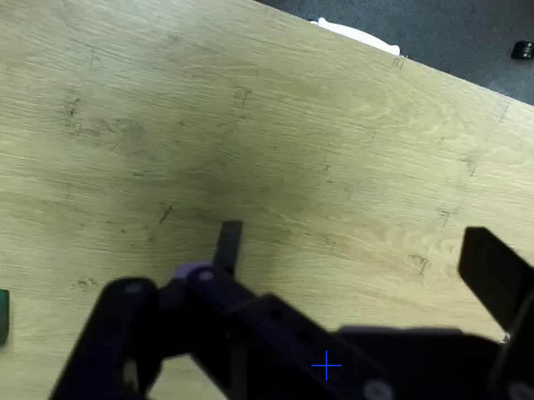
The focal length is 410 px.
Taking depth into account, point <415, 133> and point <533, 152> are 140 millimetres apart.
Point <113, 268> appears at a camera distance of 387 millimetres.
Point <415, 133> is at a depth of 392 millimetres.
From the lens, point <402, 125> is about 387 millimetres away.
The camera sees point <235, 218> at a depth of 389 millimetres.
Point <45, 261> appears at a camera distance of 372 millimetres.
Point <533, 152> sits 425 millimetres from the camera.
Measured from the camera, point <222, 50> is 333 millimetres away.
